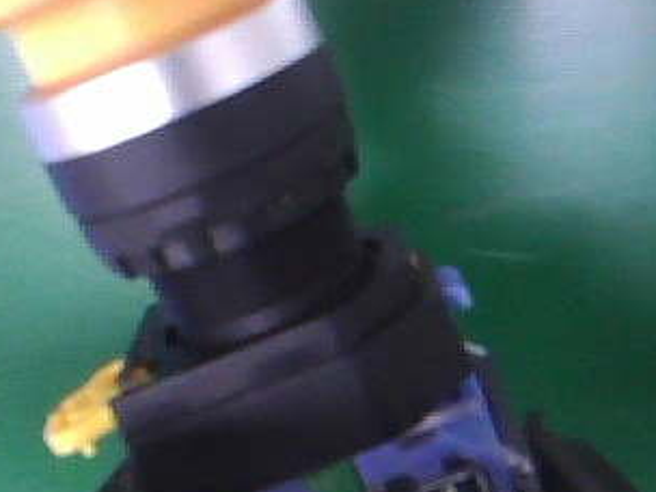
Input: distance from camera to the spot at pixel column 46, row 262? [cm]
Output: 18
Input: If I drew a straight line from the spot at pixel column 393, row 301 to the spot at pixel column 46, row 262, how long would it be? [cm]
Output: 9
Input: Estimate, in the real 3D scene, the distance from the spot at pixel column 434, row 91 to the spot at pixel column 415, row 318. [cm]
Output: 7
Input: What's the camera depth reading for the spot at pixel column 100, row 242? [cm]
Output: 10
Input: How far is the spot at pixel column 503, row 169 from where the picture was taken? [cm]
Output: 17
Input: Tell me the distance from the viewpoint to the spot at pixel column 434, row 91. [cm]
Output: 17
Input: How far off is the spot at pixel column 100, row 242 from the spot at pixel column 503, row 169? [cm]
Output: 8
